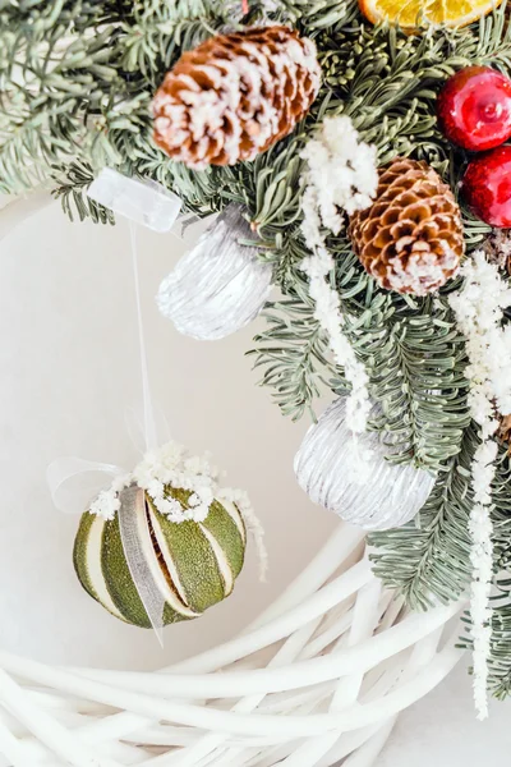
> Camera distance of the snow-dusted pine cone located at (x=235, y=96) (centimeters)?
31.6 centimeters
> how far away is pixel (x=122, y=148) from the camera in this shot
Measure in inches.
13.8 inches
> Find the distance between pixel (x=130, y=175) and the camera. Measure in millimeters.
371 millimeters
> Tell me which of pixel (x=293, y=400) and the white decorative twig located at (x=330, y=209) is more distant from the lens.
pixel (x=293, y=400)
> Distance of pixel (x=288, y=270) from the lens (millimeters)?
372 millimeters
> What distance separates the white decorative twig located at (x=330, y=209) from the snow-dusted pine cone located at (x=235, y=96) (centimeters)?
4.8 centimeters
